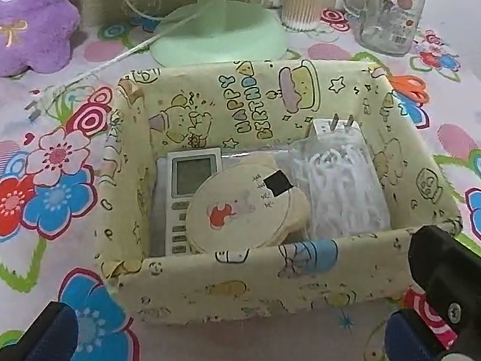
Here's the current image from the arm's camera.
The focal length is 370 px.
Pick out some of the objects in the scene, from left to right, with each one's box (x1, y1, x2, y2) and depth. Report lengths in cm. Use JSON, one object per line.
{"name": "fabric storage basket", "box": [97, 60, 462, 324], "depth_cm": 27.7}
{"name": "white calculator", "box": [165, 148, 222, 255], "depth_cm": 28.9}
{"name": "round beige case", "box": [186, 155, 310, 252], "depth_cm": 23.8}

